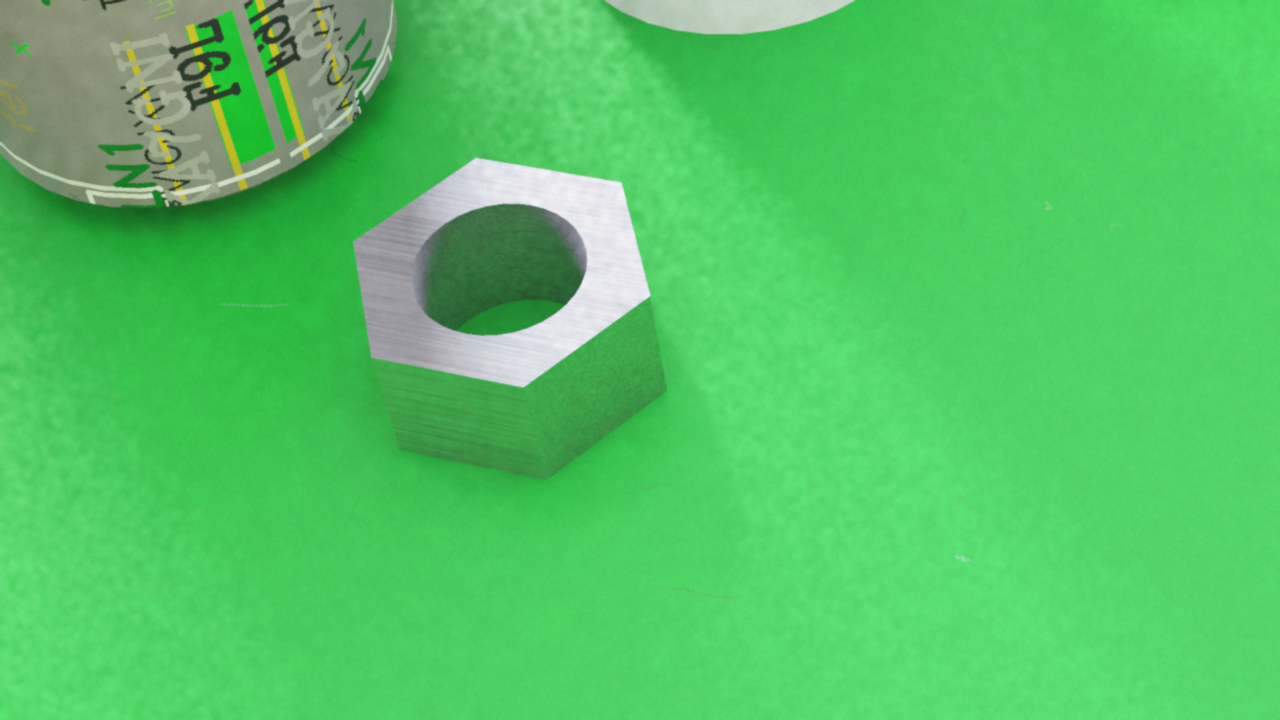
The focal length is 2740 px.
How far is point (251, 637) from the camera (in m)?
0.366
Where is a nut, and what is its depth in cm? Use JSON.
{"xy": [489, 264], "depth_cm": 39.3}
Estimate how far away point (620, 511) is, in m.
0.372
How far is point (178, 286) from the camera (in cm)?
41.0
